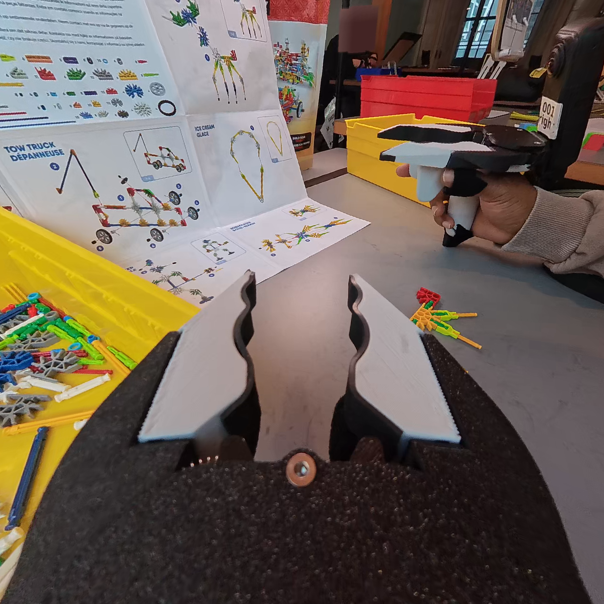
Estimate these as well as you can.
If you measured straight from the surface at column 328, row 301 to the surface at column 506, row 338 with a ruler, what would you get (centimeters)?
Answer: They're about 18 cm apart.
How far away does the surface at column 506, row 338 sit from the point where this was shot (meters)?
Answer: The surface at column 506, row 338 sits about 0.25 m away.
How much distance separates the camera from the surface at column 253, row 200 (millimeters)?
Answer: 429 mm.
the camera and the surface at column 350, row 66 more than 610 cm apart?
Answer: No.
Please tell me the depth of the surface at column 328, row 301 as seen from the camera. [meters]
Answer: 0.29 m, roughly.
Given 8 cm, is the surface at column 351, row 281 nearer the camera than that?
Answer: No.
